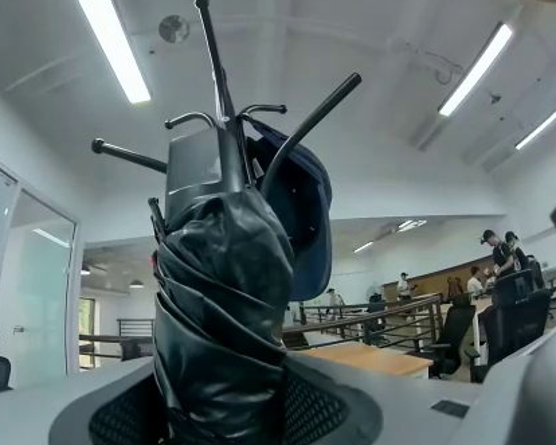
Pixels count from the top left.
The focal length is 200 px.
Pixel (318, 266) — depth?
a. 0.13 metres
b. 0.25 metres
b
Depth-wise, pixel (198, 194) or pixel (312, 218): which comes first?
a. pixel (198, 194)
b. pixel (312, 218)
a
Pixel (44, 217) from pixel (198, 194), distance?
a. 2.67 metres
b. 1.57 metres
a
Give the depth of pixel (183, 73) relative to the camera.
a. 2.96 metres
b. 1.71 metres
b
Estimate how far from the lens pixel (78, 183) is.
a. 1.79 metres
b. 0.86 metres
a
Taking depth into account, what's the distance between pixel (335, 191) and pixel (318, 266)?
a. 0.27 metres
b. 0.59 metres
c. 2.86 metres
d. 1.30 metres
c
